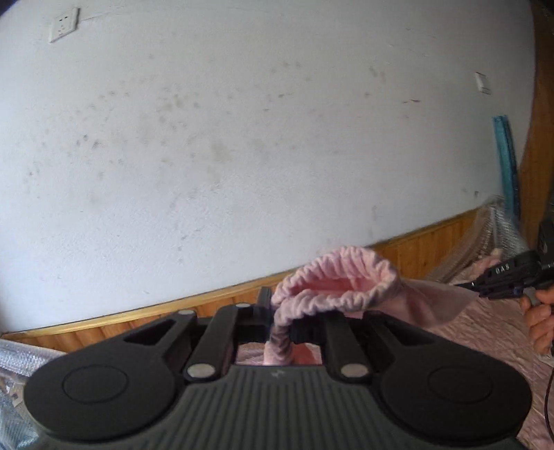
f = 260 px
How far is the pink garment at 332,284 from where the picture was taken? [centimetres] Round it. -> 12 centimetres.
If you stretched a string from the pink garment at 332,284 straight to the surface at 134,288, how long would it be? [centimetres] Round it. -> 56 centimetres.
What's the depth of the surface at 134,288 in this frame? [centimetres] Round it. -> 53 centimetres.
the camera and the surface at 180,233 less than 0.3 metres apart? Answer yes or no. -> No.
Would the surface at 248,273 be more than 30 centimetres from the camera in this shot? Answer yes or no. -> Yes.
